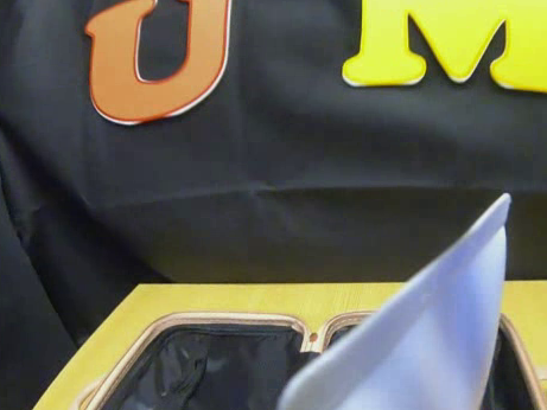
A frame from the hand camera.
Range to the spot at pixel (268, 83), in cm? 50.0 centimetres
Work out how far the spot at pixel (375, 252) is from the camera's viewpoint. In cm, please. 52.3 centimetres
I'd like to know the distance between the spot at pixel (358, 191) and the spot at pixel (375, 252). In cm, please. 10.8 centimetres
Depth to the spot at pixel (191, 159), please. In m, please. 0.565 metres
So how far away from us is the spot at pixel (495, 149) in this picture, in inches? 16.8 inches
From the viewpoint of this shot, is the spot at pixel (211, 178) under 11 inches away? nope
